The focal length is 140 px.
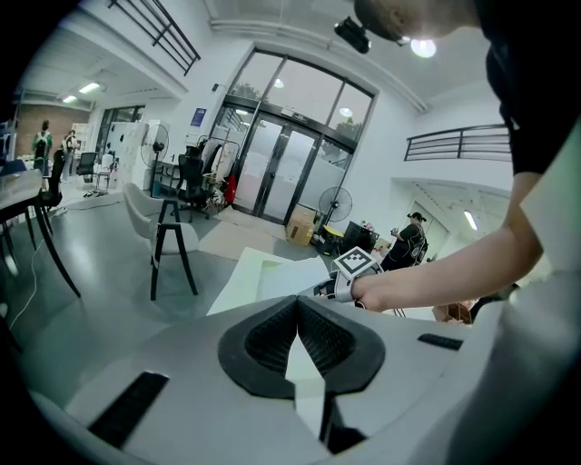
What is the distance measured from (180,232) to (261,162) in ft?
9.249

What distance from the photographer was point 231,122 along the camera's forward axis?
2.602 m

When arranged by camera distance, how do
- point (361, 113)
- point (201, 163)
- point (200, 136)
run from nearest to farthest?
point (201, 163)
point (200, 136)
point (361, 113)

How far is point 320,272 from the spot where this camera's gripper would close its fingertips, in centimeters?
22.8

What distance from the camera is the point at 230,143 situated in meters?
2.428

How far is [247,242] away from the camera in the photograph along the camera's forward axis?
80.90 inches

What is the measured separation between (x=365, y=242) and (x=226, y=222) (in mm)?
2808

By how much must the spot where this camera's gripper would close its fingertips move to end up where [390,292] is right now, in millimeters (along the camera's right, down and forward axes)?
(151, 49, 78)

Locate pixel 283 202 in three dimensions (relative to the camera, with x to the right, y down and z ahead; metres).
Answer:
(-0.264, -0.710, 3.321)

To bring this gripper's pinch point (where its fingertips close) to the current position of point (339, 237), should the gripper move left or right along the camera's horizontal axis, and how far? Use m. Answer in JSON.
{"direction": "right", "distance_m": 0.857}

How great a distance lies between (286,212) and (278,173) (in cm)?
94.9

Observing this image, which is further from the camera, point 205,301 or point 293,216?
point 293,216

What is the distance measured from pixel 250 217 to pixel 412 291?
3200mm

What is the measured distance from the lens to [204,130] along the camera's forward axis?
7.475 ft

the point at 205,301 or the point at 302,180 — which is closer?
the point at 205,301

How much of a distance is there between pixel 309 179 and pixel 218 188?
210.6 cm

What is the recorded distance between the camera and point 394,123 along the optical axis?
101.57 inches

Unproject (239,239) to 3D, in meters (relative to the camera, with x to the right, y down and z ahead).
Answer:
(-0.848, 0.130, 2.019)

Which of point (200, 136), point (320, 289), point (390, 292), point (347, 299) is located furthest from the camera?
point (200, 136)

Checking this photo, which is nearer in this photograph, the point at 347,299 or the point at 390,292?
the point at 390,292

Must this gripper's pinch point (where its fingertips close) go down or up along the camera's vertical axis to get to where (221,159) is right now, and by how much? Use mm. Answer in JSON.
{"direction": "up", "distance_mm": 1434}

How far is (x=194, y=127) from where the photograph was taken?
86.45 inches

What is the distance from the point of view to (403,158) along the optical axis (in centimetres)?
288.4

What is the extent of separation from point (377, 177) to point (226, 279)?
12.307 feet

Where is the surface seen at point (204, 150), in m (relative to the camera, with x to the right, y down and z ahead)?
(-1.787, -1.608, 2.216)

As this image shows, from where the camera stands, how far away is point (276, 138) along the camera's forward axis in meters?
2.821

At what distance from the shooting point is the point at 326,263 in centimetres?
243.3
